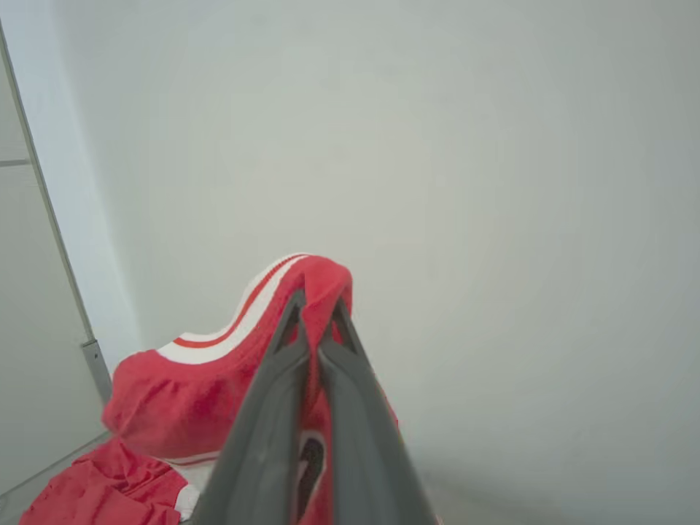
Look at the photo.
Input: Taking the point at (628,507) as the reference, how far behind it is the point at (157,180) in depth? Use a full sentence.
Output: Along the optical axis, the point at (157,180) is offset behind the point at (628,507) by 24.1cm.
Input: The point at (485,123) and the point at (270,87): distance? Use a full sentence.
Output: The vector from the point at (485,123) to the point at (270,87) has a length of 30.4cm.
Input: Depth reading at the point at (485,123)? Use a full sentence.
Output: Looking through the camera, the point at (485,123) is about 43.2cm away.
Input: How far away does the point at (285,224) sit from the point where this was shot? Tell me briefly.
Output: From the lens, the point at (285,224) is about 57.0cm away.
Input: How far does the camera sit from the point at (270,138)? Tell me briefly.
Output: The depth at the point at (270,138) is 55.1cm.
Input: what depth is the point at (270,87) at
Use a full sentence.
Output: Along the camera's viewing axis, the point at (270,87) is 52.5cm out.
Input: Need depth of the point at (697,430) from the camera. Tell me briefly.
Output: Measured from the camera, the point at (697,430) is 39.0cm away.
